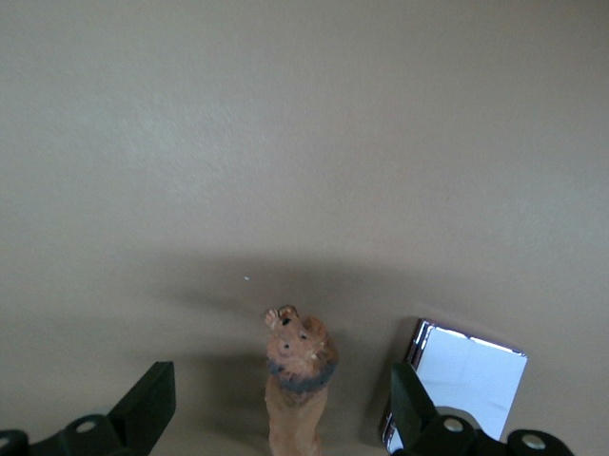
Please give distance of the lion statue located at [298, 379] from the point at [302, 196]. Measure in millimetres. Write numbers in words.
One hundred seven millimetres
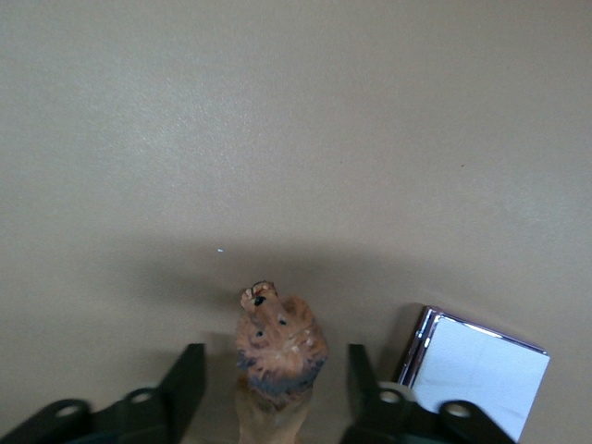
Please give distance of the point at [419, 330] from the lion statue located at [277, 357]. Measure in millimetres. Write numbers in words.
One hundred seven millimetres
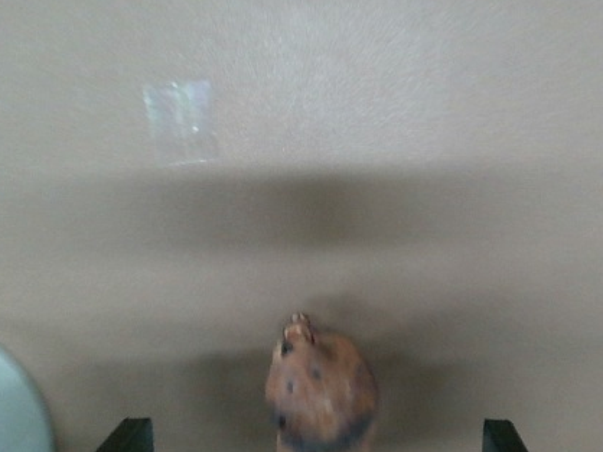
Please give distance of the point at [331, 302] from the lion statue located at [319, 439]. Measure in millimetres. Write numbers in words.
Seventy-three millimetres
